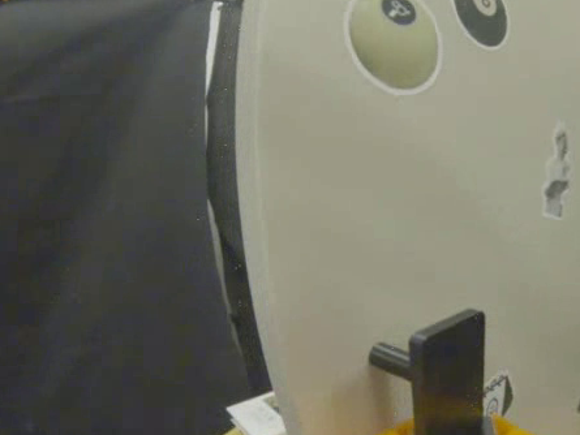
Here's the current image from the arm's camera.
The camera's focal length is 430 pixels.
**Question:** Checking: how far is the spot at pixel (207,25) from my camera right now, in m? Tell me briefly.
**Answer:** Estimated at 1.138 m.

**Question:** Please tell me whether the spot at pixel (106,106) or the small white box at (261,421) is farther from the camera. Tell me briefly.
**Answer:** I think the spot at pixel (106,106).

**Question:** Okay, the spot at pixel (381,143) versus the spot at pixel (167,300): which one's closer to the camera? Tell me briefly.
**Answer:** That would be the spot at pixel (381,143).

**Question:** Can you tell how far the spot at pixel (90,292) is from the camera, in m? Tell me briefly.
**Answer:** I'd say 0.977 m.

